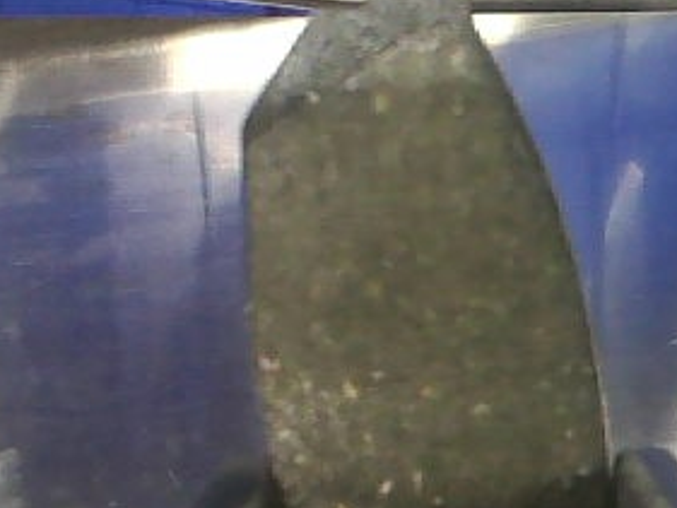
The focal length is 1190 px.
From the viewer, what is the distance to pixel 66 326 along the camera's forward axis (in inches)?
17.69

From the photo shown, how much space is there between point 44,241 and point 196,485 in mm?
133

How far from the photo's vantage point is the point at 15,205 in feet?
1.63

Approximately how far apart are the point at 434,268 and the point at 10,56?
496 millimetres

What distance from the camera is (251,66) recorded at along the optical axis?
0.59 meters

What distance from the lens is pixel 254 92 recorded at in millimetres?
571

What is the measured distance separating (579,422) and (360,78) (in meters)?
0.04

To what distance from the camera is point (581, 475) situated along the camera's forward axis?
110 mm

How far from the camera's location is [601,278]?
0.50 meters

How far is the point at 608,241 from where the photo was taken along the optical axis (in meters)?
0.52

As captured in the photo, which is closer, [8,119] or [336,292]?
[336,292]

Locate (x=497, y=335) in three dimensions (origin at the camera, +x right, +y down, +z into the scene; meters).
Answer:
(0.015, 0.008, 0.109)

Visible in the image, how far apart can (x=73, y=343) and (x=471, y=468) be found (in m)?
0.35

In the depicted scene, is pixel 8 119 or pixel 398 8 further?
pixel 8 119

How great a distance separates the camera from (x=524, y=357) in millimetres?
109

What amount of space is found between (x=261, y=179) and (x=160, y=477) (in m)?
0.30

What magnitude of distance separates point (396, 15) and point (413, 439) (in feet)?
0.14

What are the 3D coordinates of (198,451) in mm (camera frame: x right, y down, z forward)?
(-47, 67, 412)

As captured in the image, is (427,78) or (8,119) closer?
(427,78)

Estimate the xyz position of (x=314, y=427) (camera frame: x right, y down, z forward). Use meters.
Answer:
(-0.002, 0.016, 0.111)

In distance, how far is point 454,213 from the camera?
4.34 inches
